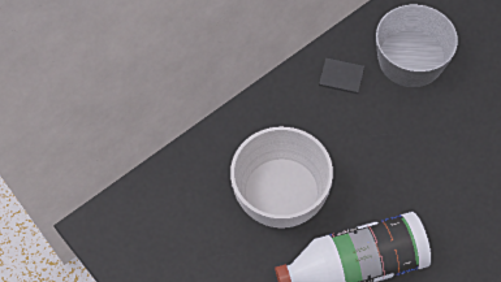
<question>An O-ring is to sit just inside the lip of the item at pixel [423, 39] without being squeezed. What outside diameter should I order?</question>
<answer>11 cm</answer>
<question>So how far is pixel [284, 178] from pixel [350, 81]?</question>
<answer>18 cm</answer>
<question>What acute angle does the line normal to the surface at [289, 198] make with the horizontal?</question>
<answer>90 deg</answer>
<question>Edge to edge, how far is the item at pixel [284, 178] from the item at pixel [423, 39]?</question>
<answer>16 cm</answer>
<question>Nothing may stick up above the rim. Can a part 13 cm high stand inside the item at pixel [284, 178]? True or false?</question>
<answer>False</answer>
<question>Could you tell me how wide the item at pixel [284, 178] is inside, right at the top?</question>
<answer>12 cm</answer>
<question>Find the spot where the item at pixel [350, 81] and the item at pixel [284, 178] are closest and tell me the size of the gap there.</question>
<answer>12 cm</answer>
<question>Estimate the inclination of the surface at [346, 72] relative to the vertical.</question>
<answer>90 deg</answer>
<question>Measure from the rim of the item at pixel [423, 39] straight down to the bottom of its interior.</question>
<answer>5 cm</answer>
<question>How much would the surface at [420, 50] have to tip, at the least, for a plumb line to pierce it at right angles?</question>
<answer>0 deg</answer>
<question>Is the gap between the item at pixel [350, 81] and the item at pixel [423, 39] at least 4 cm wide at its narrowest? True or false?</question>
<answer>False</answer>
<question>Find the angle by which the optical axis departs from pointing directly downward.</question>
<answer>28 deg</answer>
